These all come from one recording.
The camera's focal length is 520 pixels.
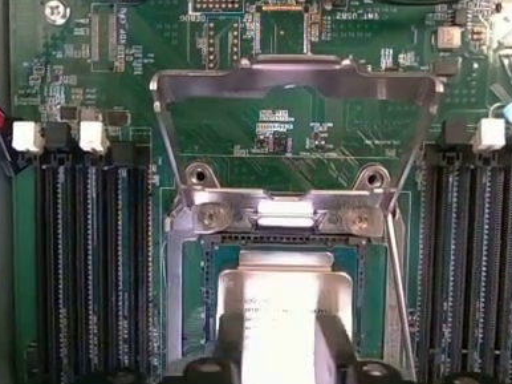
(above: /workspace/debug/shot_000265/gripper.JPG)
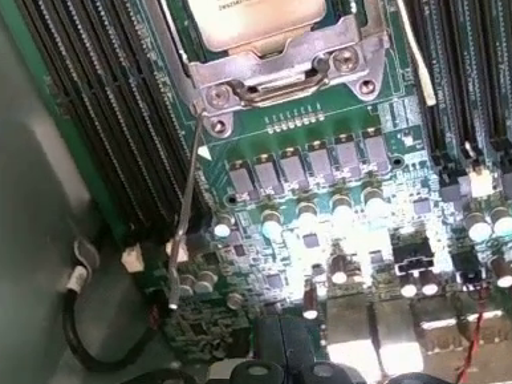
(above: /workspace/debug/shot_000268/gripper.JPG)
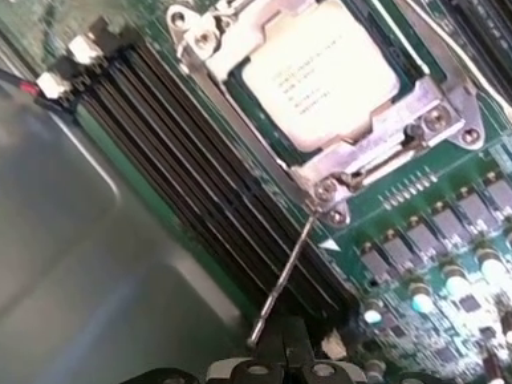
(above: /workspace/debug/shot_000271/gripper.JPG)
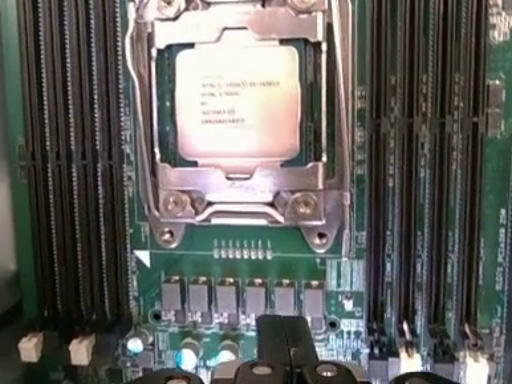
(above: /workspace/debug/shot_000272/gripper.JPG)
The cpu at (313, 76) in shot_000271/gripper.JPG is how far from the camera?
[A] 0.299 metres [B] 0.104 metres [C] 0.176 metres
[C] 0.176 metres
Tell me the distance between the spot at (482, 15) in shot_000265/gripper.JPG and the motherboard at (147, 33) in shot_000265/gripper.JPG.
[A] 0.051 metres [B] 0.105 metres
[B] 0.105 metres
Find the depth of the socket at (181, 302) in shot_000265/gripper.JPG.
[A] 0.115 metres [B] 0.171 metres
[B] 0.171 metres
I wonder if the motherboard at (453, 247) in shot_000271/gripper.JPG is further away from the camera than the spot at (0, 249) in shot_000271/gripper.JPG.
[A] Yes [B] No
[A] Yes
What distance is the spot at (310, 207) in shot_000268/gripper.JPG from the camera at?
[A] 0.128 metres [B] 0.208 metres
[B] 0.208 metres
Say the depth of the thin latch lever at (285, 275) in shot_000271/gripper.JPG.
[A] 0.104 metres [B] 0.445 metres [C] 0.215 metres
[C] 0.215 metres
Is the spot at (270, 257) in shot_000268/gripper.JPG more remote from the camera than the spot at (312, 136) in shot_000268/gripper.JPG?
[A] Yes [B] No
[A] Yes
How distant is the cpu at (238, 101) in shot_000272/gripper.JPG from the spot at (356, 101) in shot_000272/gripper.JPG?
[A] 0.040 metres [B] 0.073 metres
[A] 0.040 metres
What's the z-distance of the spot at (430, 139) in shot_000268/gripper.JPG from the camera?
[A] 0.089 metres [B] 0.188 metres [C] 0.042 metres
[B] 0.188 metres
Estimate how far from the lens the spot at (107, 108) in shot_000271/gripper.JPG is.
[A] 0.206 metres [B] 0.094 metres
[A] 0.206 metres
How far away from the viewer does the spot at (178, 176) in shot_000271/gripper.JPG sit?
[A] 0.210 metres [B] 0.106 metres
[A] 0.210 metres
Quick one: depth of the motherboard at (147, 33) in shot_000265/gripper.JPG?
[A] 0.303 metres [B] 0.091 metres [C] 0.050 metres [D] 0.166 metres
[D] 0.166 metres
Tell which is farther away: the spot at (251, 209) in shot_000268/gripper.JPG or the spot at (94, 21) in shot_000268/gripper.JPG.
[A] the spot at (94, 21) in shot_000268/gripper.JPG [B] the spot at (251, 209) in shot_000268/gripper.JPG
[B] the spot at (251, 209) in shot_000268/gripper.JPG
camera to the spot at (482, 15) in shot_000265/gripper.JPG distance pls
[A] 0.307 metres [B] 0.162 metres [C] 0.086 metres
[B] 0.162 metres
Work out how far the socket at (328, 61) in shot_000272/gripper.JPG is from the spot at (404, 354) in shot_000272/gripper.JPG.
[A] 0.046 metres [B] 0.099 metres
[B] 0.099 metres
